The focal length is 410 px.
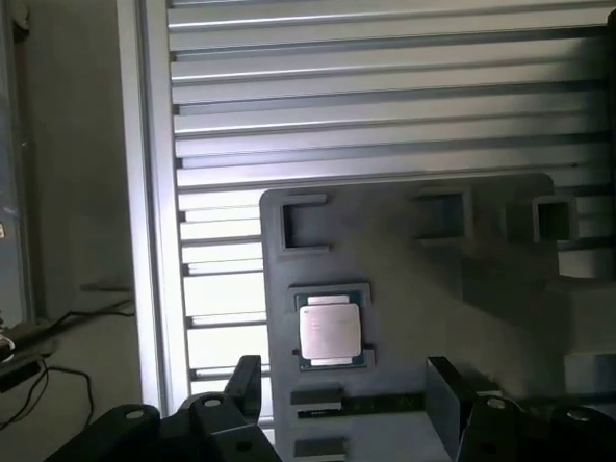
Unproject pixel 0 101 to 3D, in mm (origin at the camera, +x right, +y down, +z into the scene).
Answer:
(-759, -320, 1013)

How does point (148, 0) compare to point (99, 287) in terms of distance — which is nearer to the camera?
point (148, 0)

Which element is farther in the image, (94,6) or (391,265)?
(94,6)

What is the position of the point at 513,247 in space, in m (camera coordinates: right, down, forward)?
(0.149, 0.012, 0.294)

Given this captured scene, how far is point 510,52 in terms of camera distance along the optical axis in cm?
30.2

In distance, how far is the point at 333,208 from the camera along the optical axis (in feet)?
0.97

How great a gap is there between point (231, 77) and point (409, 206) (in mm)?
162

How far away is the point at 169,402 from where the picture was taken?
0.31 meters

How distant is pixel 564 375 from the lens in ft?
0.97

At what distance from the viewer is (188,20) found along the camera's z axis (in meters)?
0.31

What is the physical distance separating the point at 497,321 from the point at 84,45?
127.2cm

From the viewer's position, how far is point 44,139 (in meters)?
1.13

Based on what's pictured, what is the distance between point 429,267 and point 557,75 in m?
0.17

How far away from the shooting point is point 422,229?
0.29 metres

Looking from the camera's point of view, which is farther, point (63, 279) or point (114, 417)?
point (63, 279)

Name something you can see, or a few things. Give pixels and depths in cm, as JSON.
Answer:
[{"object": "grey fixture plate", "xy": [417, 264], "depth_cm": 29.5}, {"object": "cpu", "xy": [328, 329], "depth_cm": 28.0}]

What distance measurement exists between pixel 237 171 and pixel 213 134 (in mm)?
33

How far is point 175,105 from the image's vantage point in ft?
1.00
